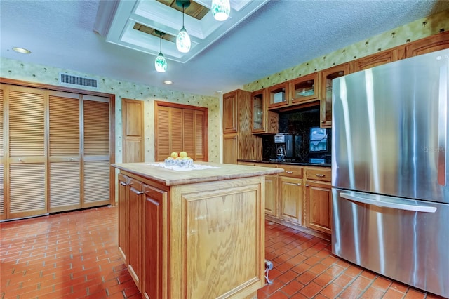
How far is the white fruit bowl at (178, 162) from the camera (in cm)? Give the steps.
Endpoints: (164, 162), (193, 162)
Actual span ≈ 24.7 cm
Apparent span = 193 - 164 = 29 px
Focal length ≈ 210 px
Distance from the camera = focal length * actual span / apparent span = 210 * 24.7 / 29 = 178.9 cm
